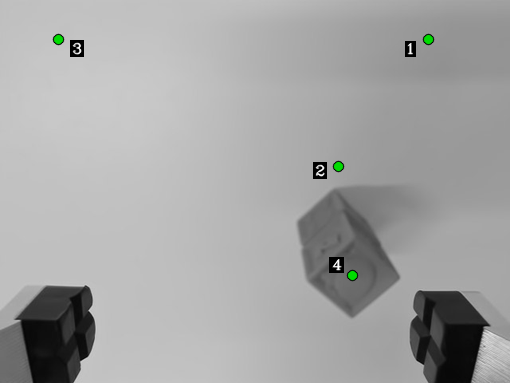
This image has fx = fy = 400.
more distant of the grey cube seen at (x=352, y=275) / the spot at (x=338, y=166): the spot at (x=338, y=166)
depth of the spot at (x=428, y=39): 15 in
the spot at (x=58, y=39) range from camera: 15 in
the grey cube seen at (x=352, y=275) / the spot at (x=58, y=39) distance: 13 in
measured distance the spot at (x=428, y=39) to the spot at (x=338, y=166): 6 in
